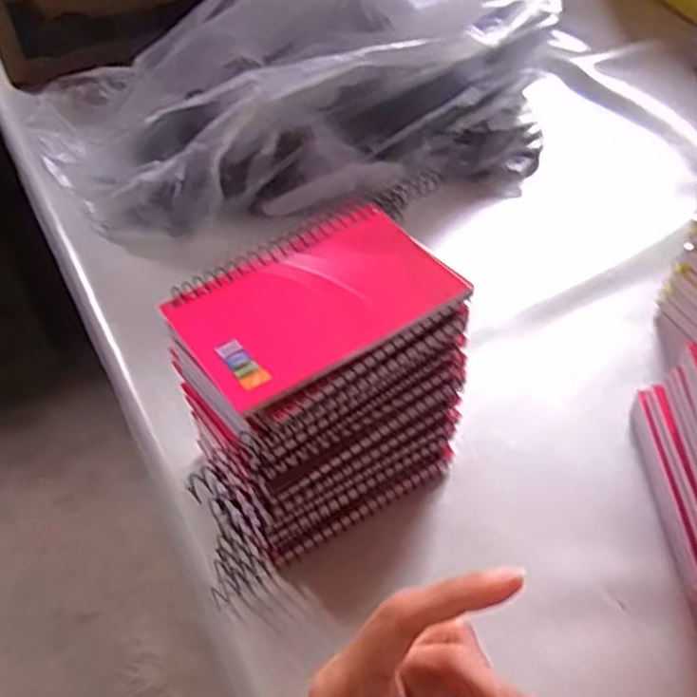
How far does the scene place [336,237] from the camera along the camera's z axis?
1.259 feet

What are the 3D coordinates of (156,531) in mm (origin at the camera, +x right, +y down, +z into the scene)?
(-327, 310, 1235)

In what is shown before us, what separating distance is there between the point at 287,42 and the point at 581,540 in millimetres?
456

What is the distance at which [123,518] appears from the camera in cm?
126.1

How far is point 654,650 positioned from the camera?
0.385 metres

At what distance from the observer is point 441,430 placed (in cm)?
42.6

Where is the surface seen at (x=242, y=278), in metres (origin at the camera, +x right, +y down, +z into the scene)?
(-0.053, -0.035, 0.366)

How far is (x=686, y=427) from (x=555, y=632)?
146 mm

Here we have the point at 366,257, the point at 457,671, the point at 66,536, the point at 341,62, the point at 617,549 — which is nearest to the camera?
the point at 457,671

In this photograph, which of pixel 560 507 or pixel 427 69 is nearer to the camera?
pixel 560 507

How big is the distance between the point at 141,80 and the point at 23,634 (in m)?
0.946

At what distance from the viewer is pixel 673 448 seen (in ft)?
1.449

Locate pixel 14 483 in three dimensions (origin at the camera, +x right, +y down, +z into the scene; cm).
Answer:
(-62.2, 25.2, 135.5)

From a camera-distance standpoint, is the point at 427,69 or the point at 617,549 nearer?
the point at 617,549

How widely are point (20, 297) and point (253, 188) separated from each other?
104.0cm

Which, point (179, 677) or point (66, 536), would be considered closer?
point (179, 677)

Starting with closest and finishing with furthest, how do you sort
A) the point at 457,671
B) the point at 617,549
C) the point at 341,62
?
1. the point at 457,671
2. the point at 617,549
3. the point at 341,62

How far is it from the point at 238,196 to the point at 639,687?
1.471 feet

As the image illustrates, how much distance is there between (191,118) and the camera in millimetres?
537

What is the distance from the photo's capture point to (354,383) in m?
0.344

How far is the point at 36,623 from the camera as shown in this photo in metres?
1.182

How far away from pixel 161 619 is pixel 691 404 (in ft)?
3.200

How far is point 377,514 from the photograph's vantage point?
16.96 inches
